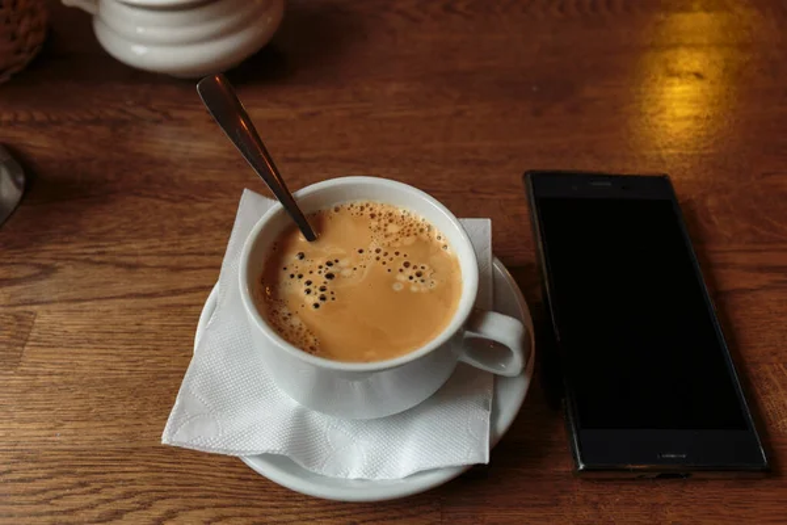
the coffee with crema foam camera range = 15.3 inches
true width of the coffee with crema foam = 3.3 inches
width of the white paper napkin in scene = 4.7 inches
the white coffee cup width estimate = 3.6 inches
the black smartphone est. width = 2.8 inches
